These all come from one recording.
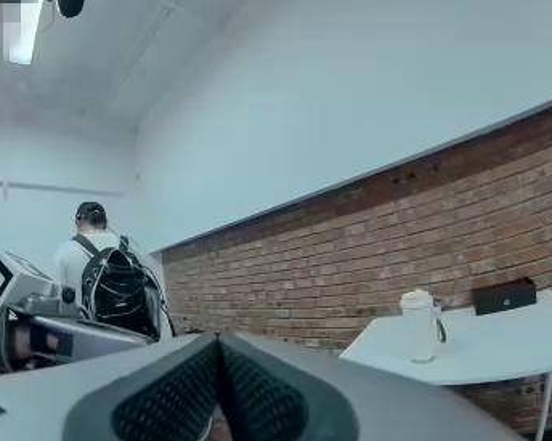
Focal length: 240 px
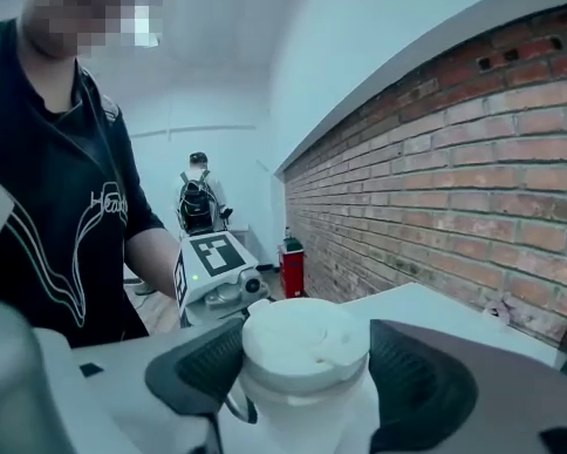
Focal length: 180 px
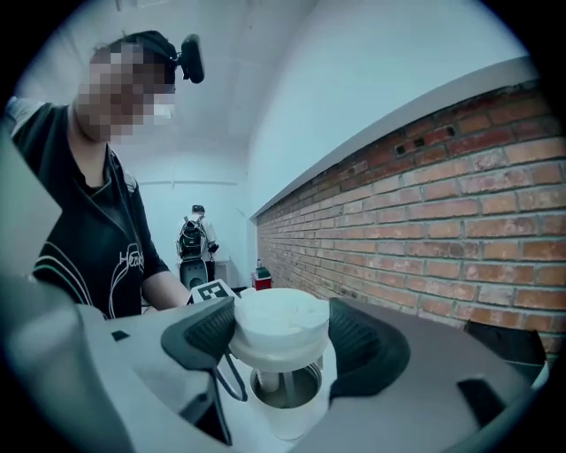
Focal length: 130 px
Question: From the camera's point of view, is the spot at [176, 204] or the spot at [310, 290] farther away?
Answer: The spot at [176, 204]

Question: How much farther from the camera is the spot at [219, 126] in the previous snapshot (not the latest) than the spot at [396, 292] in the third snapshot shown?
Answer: 5.8 feet

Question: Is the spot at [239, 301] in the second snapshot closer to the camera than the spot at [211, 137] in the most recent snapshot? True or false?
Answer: True

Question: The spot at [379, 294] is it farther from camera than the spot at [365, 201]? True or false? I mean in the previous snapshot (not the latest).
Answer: False

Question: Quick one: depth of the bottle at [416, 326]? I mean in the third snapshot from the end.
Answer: 2.0 feet

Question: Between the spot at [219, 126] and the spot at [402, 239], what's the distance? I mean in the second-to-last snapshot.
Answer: 8.1 feet

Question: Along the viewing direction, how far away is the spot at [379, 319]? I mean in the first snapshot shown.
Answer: 3.7 feet

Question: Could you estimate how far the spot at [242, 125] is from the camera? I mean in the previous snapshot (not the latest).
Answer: 7.2 feet

